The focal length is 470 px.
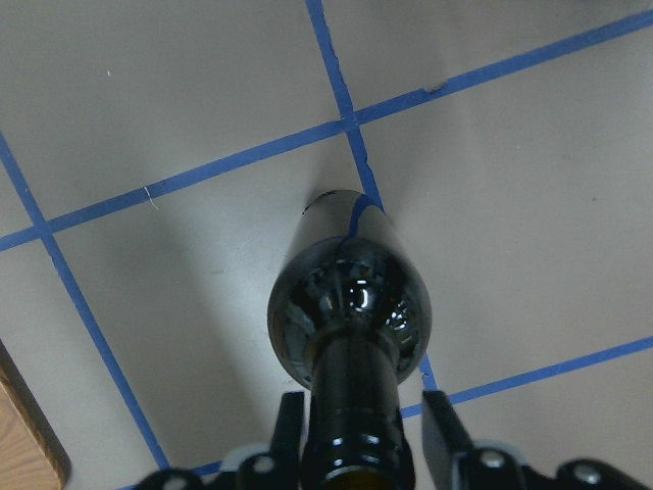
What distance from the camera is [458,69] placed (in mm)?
318

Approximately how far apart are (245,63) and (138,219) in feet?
0.451

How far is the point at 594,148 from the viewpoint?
13.08 inches

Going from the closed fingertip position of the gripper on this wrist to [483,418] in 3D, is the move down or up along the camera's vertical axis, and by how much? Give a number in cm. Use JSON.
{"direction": "down", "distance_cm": 8.8}

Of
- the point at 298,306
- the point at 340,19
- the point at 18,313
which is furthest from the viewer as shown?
the point at 18,313

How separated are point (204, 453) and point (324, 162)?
270 millimetres

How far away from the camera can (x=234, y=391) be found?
389 millimetres

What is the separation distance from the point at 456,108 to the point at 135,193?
0.237m

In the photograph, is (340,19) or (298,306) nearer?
(298,306)

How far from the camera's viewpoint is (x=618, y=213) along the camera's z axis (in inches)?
13.61

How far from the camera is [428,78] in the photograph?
12.59 inches

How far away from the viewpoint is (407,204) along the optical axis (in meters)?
0.344

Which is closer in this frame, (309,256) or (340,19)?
(309,256)

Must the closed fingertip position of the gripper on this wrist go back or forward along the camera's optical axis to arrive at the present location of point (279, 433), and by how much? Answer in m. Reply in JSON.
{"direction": "back", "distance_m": 0.030}

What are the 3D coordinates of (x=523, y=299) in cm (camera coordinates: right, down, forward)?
(14.8, 4.5, 36.5)

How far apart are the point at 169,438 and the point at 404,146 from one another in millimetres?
310

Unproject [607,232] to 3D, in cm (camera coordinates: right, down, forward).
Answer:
(20.4, -0.7, 35.0)

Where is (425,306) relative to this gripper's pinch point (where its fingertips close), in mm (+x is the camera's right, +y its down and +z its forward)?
(29, -32, 43)

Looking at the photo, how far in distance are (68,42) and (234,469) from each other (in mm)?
314

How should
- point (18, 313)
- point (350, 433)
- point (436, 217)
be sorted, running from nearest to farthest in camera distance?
point (350, 433) → point (436, 217) → point (18, 313)

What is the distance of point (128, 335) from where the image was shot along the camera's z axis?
375 mm

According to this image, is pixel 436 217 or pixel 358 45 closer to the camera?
pixel 358 45

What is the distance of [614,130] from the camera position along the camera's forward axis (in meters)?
0.329

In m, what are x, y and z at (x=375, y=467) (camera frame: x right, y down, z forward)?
(0.011, 0.055, 0.114)

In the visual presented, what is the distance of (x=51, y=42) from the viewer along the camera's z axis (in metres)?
0.314

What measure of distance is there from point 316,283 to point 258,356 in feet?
0.701

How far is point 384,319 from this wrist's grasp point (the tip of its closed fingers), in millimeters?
39
